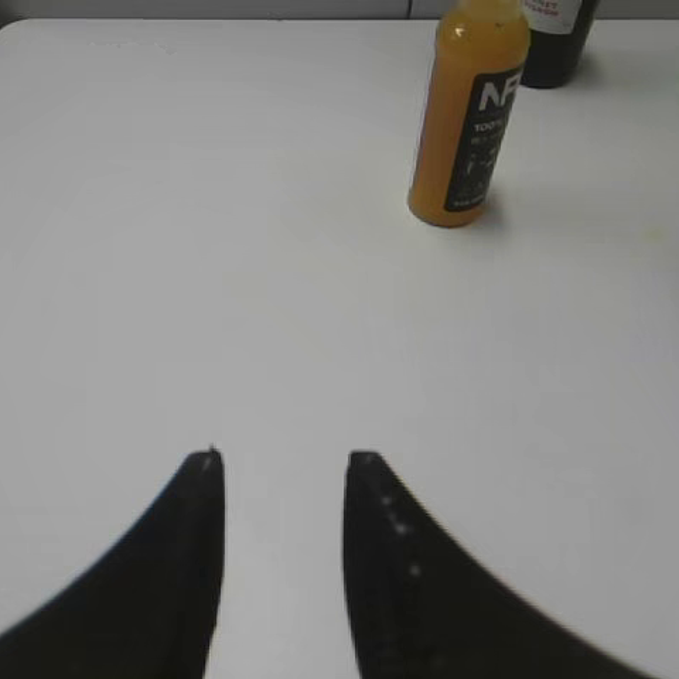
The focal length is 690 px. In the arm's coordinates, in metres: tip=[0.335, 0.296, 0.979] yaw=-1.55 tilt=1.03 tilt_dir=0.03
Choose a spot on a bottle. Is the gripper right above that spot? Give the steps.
Bottle: at (483, 36)
Where the gripper would land: below the image
Error right in the image ≈ 0.096 m
Error up in the image ≈ 0.264 m
Image right, in the arm's axes = (cos(yaw), sin(yaw)) = (cos(-1.55), sin(-1.55)) = (0.021, -1.000)
Image up, in the arm's axes = (-sin(yaw), cos(yaw)) = (1.000, 0.021)
Move = error right × image right + error up × image up = 0.096 × (0.021, -1.000) + 0.264 × (1.000, 0.021) = (0.266, -0.090) m
New position = tip + move = (0.335, 0.296) + (0.266, -0.090) = (0.601, 0.206) m
Length of the move = √(0.266² + (-0.090)²) = 0.281 m
Lined up (within 0.02 m)? 0.281 ≥ 0.02, so no
